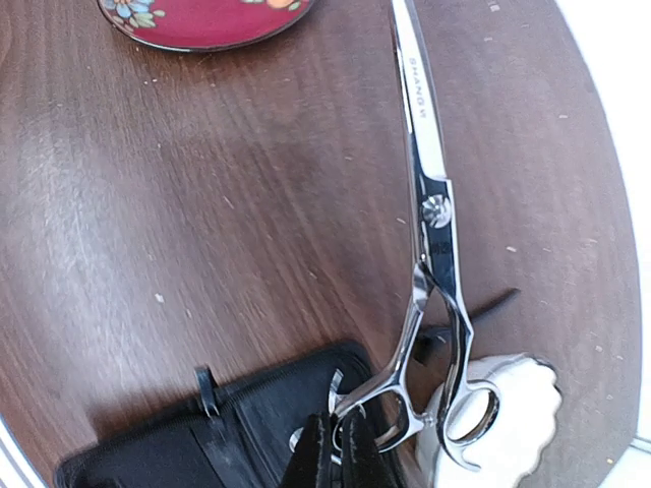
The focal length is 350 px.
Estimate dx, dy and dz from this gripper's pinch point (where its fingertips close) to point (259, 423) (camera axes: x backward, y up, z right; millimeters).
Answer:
(-97, -57, -45)

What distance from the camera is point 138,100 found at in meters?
0.18

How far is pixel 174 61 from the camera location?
18.3cm

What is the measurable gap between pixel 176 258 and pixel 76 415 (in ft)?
0.42

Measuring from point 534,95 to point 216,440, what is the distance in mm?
402

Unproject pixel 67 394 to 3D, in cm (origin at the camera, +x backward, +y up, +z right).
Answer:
(-15.7, -9.6, -16.4)

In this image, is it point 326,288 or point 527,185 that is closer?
point 326,288

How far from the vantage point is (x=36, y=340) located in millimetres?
152

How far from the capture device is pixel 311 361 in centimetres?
20.2

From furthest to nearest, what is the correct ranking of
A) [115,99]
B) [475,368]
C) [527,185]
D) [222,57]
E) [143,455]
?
1. [527,185]
2. [475,368]
3. [222,57]
4. [115,99]
5. [143,455]

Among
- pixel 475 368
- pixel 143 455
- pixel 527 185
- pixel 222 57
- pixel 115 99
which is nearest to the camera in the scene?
pixel 143 455

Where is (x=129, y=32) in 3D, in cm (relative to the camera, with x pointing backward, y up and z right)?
(-15.6, 12.6, -12.1)

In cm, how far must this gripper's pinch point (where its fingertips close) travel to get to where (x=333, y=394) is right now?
11.8

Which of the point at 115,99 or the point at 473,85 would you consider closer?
the point at 115,99

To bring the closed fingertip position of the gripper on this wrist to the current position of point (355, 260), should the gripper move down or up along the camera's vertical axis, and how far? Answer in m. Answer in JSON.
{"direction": "up", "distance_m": 0.043}

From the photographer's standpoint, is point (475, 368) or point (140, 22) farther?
point (475, 368)

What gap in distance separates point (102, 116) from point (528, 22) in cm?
42.6

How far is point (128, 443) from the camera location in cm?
14.4

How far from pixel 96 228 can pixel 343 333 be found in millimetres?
166

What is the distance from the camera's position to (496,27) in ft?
0.90

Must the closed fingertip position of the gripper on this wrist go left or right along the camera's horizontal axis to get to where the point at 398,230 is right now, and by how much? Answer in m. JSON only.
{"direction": "right", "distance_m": 0.044}

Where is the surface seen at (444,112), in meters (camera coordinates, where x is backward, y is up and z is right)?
(-0.246, 0.101, 0.088)

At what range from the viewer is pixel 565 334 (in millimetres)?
296

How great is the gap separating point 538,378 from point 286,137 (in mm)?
259

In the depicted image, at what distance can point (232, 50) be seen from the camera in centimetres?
19.5

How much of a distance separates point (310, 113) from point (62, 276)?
0.18 m

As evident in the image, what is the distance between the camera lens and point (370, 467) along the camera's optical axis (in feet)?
0.21
